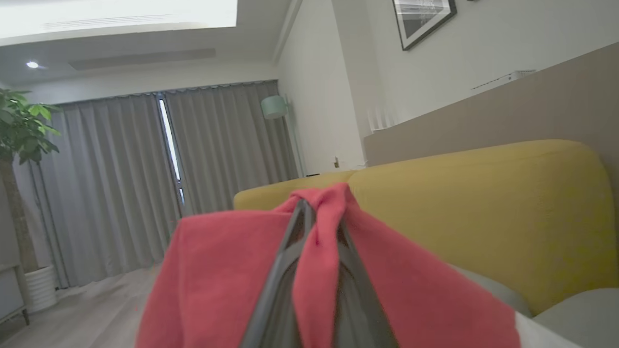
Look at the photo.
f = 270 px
**Question:** Along the viewing direction, how far away is the spot at column 71, row 124?
**Answer:** around 2.95 m

**Question:** What's the distance to the spot at column 562, row 214 from the camera position?
**Answer:** around 0.61 m

**Question:** What depth would a depth sensor at the camera report for the spot at column 85, row 56?
**Answer:** around 2.67 m

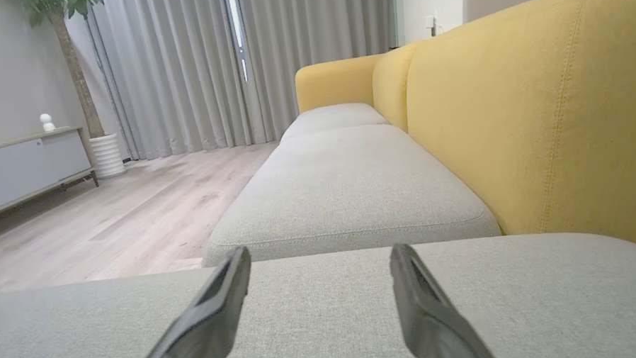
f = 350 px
**Question:** Along the viewing direction, how far away is the spot at column 331, row 86?
**Answer:** around 2.73 m

**Question:** What's the distance to the spot at column 448, row 149 from the camera position?
**Answer:** around 0.97 m

**Question:** What depth would a depth sensor at the camera report for the spot at column 524, row 275?
**Answer:** around 0.35 m

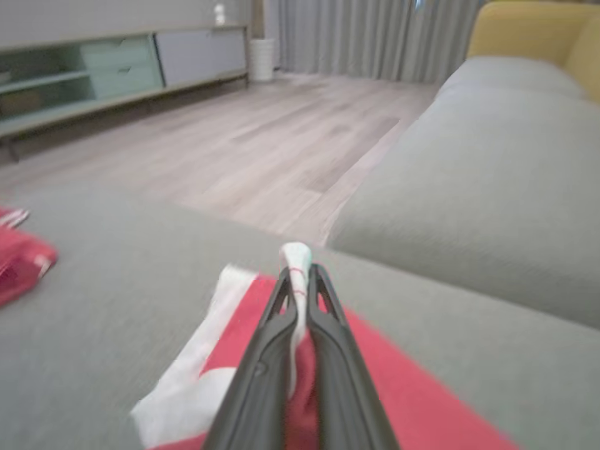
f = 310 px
**Question:** Along the viewing direction, how far away is the spot at column 16, row 67?
**Answer:** around 1.53 m

**Question:** What's the distance to the spot at column 582, row 17 from the camera position?
**Answer:** around 1.73 m

**Question:** What depth would a depth sensor at the camera report for the spot at column 526, row 294?
**Answer:** around 0.37 m

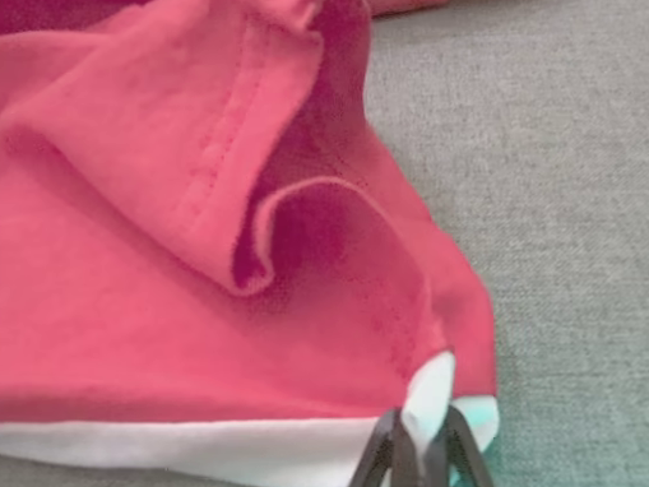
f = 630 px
**Question:** Along the viewing direction, how far away is the spot at column 524, row 244?
**Answer:** around 0.14 m

**Question:** What's the distance to the spot at column 236, row 94 from the camera position?
**Answer:** around 0.13 m

**Question:** What depth would a depth sensor at the camera report for the spot at column 603, row 9?
**Answer:** around 0.22 m

